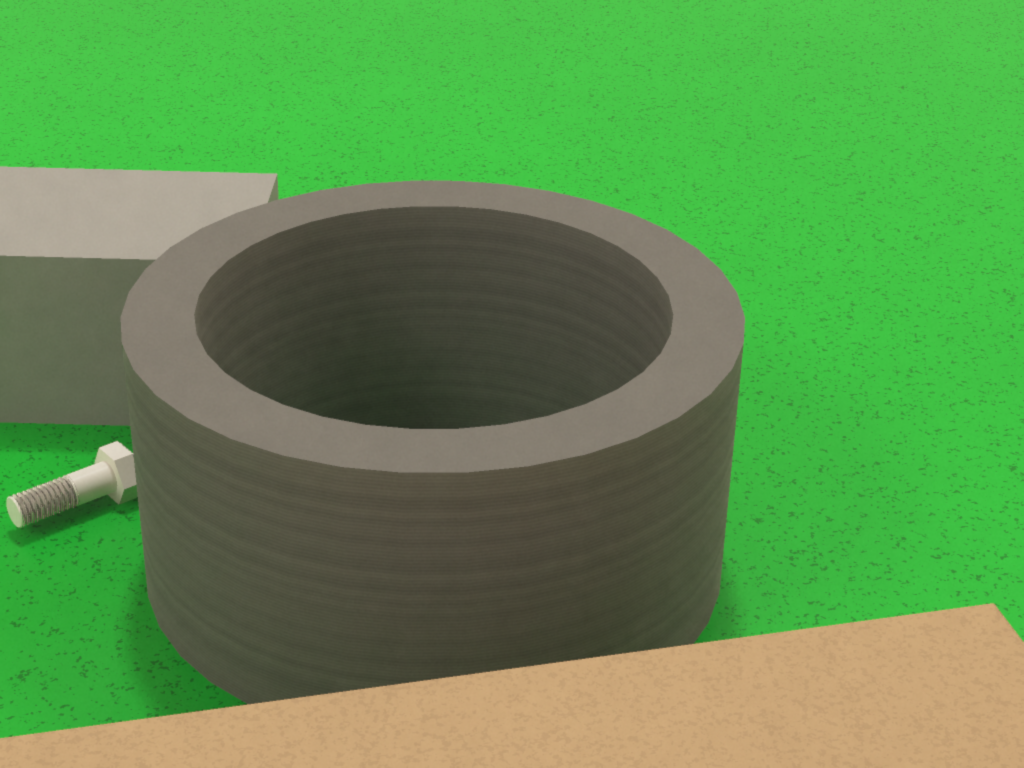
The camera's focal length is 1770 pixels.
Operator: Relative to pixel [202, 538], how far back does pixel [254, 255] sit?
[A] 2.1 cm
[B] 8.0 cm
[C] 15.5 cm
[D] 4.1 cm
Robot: D
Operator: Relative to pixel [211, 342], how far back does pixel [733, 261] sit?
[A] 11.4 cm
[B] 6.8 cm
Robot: A
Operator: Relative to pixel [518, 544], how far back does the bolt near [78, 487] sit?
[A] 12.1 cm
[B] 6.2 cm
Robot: B
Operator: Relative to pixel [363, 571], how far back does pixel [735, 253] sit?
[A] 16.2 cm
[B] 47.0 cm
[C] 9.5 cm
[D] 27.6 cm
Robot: A
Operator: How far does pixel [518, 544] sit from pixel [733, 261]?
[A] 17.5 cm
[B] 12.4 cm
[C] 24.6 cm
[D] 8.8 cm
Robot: A
